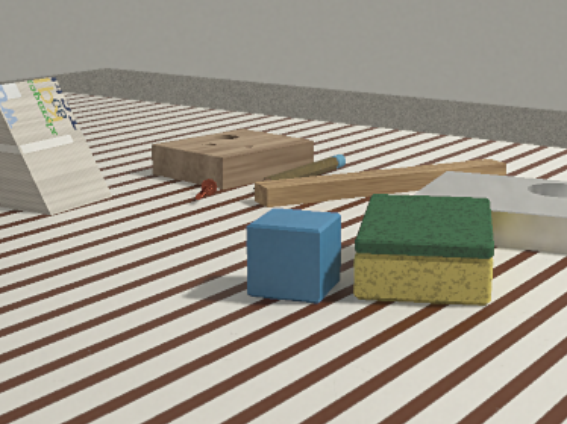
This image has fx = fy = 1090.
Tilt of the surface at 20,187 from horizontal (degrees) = 90 deg
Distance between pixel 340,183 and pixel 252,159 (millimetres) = 70mm
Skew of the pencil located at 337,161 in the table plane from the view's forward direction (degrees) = 33 deg
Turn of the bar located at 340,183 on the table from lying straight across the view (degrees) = 26 deg
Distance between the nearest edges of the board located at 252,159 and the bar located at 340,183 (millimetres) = 37mm
